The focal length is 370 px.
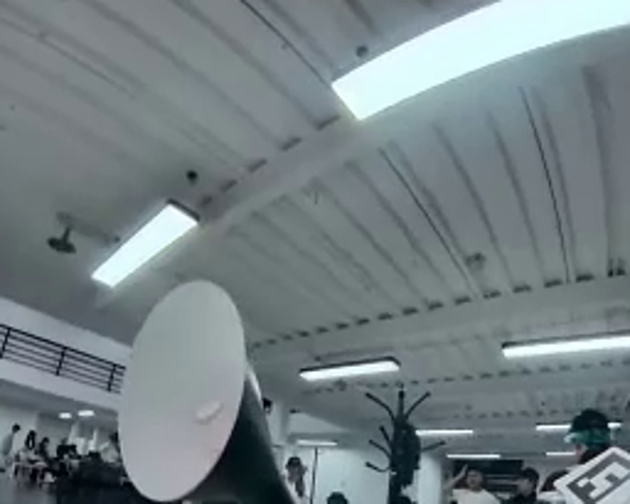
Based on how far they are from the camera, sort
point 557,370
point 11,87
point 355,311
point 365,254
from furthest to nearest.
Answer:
point 557,370 → point 355,311 → point 365,254 → point 11,87

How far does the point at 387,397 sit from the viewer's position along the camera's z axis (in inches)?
189.94

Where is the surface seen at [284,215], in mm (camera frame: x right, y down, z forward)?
(-195, -242, 2512)

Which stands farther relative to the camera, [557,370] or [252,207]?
[557,370]

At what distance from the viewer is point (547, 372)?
3973 mm

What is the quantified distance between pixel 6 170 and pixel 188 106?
4.567ft

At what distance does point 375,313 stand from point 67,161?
2715mm

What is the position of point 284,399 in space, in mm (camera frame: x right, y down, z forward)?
(-333, 1693, 4088)

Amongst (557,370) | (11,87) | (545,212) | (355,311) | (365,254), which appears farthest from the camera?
(557,370)

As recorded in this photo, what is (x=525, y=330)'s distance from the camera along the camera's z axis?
3.29 metres

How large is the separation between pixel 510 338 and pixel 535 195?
184.8cm

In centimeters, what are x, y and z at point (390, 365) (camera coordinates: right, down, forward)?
(75.1, 105.3, 350.9)

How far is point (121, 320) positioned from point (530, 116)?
3.99 meters

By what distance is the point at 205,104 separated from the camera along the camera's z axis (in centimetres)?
184.8

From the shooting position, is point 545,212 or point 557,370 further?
point 557,370

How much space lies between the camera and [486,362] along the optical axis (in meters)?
4.02

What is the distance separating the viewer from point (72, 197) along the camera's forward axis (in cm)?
233.5

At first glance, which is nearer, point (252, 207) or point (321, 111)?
point (321, 111)

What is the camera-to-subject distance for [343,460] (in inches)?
175.93

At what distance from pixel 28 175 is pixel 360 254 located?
2.33 metres

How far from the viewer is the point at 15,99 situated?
1696 mm

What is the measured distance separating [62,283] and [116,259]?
5.317ft

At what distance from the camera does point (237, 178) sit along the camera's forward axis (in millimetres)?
2232
